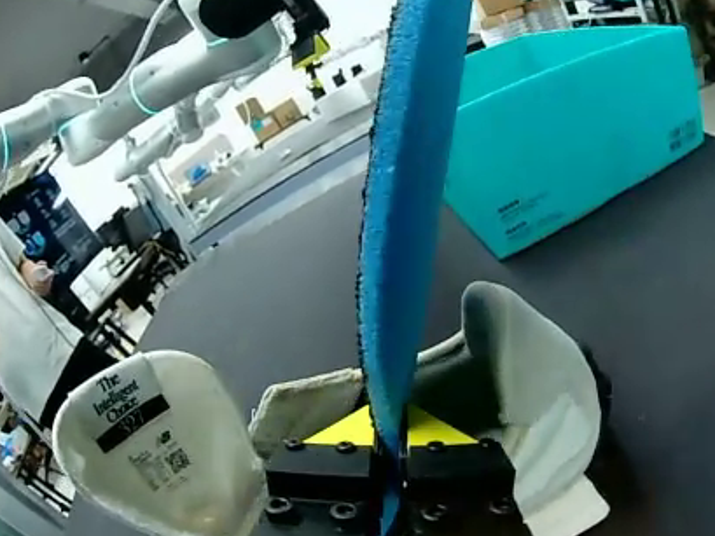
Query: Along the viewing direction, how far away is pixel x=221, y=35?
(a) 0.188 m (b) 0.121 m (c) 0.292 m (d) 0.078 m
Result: (c) 0.292 m
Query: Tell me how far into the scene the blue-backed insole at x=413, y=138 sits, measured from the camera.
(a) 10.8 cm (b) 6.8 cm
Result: (b) 6.8 cm
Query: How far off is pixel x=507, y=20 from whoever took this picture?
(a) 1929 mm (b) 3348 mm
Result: (a) 1929 mm
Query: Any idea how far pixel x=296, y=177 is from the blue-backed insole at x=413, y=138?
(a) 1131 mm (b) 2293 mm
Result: (a) 1131 mm
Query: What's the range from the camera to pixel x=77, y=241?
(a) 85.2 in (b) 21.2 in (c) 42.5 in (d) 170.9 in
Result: (a) 85.2 in
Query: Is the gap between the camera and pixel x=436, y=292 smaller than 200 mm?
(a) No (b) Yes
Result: (a) No
